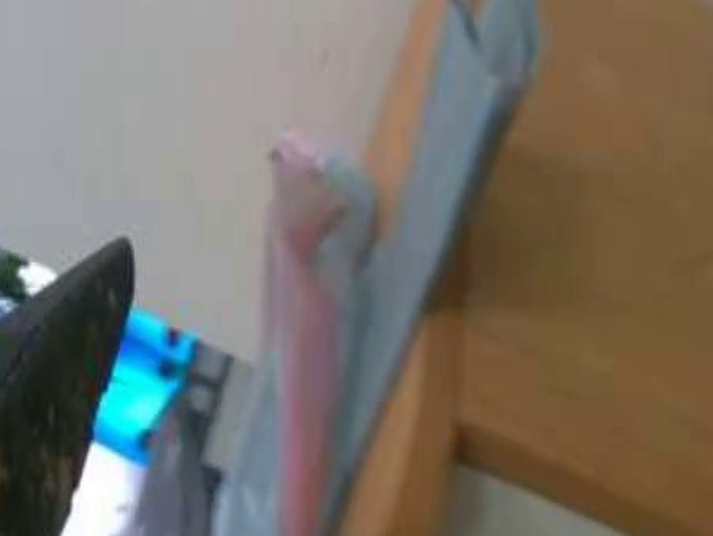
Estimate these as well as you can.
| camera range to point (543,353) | 0.247 m |
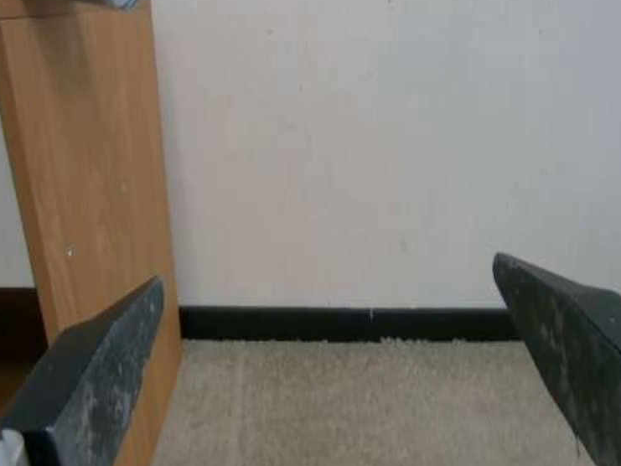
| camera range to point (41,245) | 0.315 m |
